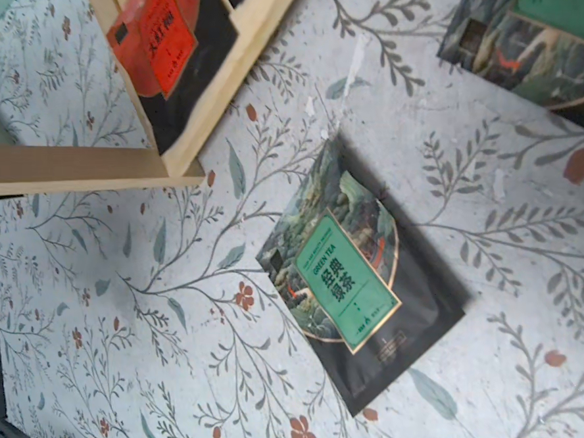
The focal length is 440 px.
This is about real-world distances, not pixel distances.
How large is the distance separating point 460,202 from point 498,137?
2.5 centimetres

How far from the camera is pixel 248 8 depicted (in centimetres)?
19.5

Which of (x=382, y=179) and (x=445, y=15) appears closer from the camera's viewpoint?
(x=445, y=15)

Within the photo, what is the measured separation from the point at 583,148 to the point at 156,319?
0.28 meters

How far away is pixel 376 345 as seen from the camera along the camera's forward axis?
0.19 metres

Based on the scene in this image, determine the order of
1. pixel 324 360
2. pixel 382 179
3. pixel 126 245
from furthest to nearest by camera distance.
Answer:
pixel 126 245, pixel 324 360, pixel 382 179

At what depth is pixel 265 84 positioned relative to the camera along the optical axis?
0.23 m

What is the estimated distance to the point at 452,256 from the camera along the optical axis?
0.533ft

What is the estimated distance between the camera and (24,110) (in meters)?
0.47

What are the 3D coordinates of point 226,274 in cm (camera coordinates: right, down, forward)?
(-3.6, 3.0, 26.3)

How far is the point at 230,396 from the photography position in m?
0.27

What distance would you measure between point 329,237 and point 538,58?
10.4 cm

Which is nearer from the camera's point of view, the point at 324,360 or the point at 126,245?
the point at 324,360

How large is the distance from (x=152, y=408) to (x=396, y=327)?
23.1cm

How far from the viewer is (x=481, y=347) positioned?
15.7 cm

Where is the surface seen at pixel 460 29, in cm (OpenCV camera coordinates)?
(6.0, -6.2, 15.0)

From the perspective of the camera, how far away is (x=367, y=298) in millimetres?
184

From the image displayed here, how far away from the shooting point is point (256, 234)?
0.24m

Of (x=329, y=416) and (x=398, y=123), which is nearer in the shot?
(x=398, y=123)

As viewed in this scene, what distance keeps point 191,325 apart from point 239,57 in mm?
164

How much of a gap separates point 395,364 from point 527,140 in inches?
3.85

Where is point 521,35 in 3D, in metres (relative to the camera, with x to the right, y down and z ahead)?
(0.075, -0.055, 0.134)

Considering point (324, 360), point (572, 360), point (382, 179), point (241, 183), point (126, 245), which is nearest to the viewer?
point (572, 360)
